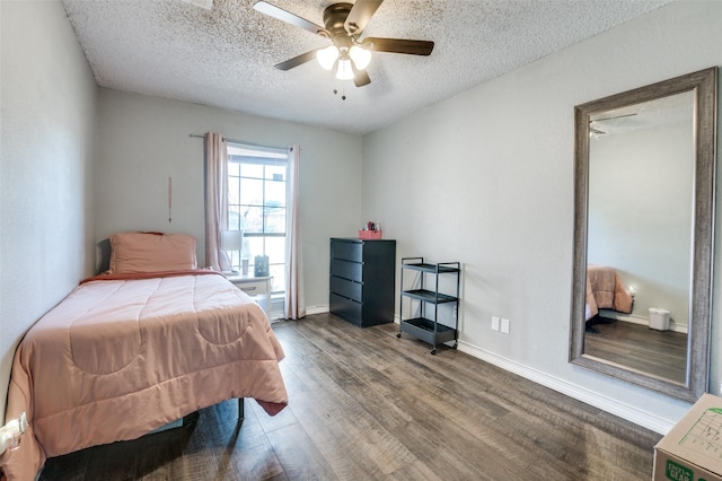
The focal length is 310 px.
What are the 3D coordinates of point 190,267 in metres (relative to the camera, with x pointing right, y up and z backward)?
(-1.66, -0.26, -3.05)

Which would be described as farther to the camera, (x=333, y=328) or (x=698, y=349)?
(x=333, y=328)

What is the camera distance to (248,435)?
1.72 meters

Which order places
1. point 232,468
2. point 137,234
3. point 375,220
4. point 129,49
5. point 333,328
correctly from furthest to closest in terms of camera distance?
point 375,220
point 333,328
point 137,234
point 129,49
point 232,468

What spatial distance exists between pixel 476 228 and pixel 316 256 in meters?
2.15

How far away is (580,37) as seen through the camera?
2.12 m

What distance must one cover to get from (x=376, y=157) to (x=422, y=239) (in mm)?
1422

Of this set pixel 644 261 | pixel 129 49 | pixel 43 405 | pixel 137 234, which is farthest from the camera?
pixel 137 234

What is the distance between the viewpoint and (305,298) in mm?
4102

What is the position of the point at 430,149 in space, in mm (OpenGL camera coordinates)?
(745, 976, -3377)

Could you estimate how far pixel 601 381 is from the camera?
2.04 m

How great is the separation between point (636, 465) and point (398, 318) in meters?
2.47

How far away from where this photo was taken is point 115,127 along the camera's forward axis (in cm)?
306

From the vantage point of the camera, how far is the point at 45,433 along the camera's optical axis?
1237 millimetres

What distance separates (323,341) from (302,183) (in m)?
2.02

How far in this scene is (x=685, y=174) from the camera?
5.68ft

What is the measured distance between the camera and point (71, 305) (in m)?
1.72

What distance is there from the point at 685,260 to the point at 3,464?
3084 mm

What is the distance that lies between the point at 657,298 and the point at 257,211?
3754 mm

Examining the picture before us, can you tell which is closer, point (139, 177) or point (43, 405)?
point (43, 405)

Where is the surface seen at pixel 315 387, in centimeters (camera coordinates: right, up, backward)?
(-32, -104, -223)

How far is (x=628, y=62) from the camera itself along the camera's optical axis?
6.35 ft

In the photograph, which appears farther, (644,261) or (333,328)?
(333,328)
